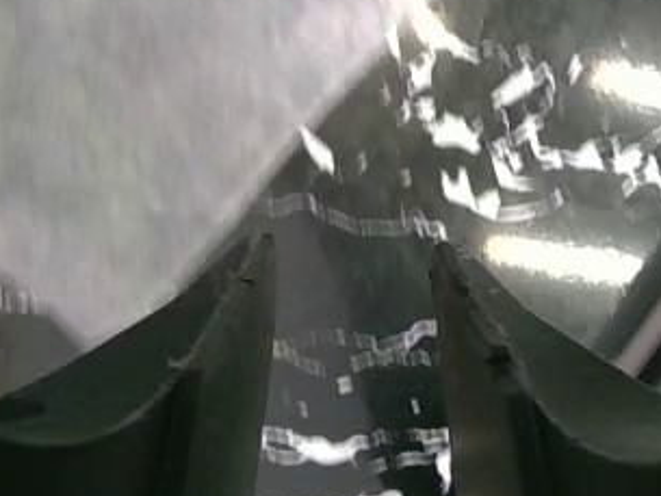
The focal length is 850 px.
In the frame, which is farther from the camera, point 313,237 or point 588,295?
point 588,295

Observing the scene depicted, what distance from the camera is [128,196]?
0.177 meters

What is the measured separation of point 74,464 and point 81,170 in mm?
126

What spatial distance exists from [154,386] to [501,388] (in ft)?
0.112

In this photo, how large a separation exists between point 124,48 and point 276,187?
0.068 meters

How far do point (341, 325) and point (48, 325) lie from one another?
0.268ft

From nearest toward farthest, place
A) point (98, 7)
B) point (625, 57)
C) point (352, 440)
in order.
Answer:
point (98, 7) → point (625, 57) → point (352, 440)

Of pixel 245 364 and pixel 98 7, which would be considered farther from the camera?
pixel 98 7

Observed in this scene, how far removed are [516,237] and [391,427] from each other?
0.273 feet

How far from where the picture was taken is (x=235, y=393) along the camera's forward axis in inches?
4.38

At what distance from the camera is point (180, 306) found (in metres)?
0.109

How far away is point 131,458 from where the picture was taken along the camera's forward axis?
6.4 cm

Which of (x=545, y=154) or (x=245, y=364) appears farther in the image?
(x=545, y=154)

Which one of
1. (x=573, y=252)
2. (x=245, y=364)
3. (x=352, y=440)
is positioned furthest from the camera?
(x=352, y=440)

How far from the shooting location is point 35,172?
16.7 centimetres

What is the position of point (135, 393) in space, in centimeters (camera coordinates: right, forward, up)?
(-1.8, 8.1, -1.3)

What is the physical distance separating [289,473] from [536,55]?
16.3cm

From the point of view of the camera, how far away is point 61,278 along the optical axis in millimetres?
185

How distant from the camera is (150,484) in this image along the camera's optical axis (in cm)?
7.0

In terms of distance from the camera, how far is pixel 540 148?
230 mm

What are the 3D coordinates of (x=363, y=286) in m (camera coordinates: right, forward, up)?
(0.010, 0.247, -0.011)

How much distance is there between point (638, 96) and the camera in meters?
0.228

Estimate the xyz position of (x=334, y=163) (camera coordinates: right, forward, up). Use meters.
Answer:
(0.001, 0.217, 0.022)
